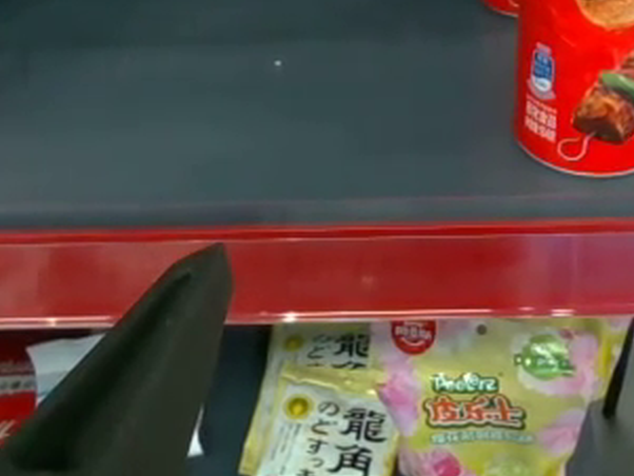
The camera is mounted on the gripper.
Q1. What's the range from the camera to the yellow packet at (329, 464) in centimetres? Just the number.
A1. 61.8

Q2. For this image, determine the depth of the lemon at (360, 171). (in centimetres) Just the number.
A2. no lemon in this image

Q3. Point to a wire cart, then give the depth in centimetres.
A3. not in view

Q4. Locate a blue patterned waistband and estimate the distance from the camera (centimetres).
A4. not visible

